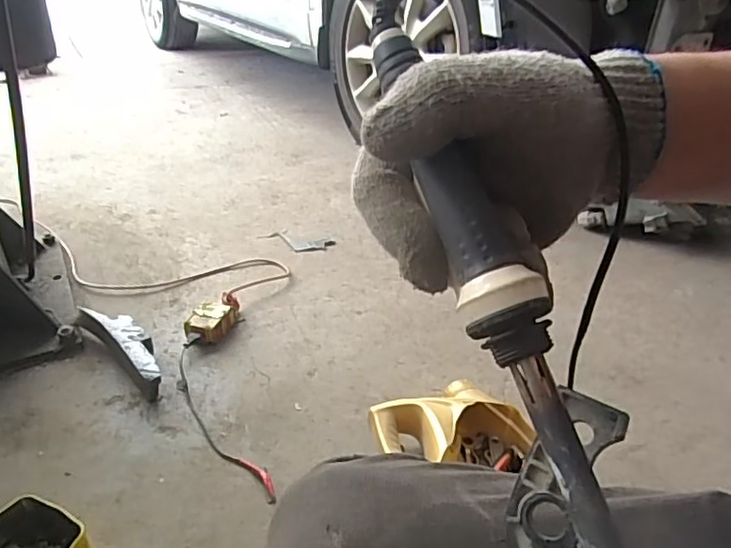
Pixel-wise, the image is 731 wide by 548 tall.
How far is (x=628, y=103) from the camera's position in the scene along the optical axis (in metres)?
0.24

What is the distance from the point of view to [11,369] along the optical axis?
0.97 m

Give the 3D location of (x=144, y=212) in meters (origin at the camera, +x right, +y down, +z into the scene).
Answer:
(-0.623, -0.174, 1.560)

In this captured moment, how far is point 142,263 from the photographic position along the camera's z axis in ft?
4.35

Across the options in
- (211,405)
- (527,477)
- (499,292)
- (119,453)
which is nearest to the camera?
(499,292)

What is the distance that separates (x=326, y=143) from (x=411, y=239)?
1918 millimetres

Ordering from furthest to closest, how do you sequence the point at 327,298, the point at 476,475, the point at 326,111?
the point at 326,111, the point at 327,298, the point at 476,475

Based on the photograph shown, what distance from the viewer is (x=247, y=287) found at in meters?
1.20

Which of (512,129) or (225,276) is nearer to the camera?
(512,129)

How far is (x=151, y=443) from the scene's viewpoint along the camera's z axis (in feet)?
2.76

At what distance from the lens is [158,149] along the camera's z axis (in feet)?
6.66

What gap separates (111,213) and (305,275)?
67.4cm

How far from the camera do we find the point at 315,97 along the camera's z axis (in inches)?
103.26

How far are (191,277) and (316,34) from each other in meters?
1.13

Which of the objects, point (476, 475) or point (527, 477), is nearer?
point (527, 477)

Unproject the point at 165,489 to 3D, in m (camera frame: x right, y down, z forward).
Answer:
(-0.281, 0.301, 0.772)

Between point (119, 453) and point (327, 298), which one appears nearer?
point (119, 453)

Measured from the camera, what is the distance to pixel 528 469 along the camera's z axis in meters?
0.22

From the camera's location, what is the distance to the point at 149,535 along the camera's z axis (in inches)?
28.09

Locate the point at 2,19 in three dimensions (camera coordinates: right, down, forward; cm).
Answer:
(-58.3, -41.0, 87.5)

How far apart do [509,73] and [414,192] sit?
0.05 metres

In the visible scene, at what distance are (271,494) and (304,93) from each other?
88.70 inches

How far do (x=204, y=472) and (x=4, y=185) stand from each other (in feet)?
4.58
